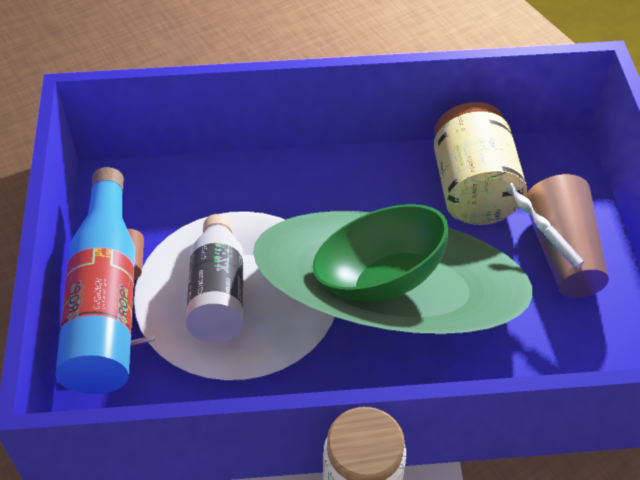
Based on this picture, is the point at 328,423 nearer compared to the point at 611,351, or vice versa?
the point at 328,423

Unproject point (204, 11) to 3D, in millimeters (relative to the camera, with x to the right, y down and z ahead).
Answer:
(-147, -291, 1227)

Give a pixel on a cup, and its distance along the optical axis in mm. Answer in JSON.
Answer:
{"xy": [575, 228], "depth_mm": 924}

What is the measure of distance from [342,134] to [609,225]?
30.1 centimetres

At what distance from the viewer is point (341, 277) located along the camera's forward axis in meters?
0.875

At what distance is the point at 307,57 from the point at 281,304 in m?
0.370

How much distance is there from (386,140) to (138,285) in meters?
0.328

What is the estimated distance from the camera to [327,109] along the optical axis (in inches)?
40.62

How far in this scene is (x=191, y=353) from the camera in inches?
35.20

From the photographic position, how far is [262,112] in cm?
102.7

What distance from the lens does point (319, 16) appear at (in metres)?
1.221

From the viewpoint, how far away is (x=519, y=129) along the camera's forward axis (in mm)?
1081

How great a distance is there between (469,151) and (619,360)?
0.814ft

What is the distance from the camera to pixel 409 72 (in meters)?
1.000

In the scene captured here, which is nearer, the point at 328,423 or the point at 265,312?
the point at 328,423

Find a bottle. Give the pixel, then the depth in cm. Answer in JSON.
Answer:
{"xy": [215, 283], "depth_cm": 87.0}

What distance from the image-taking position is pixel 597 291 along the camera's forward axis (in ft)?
3.047

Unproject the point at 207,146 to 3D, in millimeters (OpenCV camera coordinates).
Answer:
(-124, -103, 1061)

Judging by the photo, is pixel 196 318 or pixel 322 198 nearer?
pixel 196 318
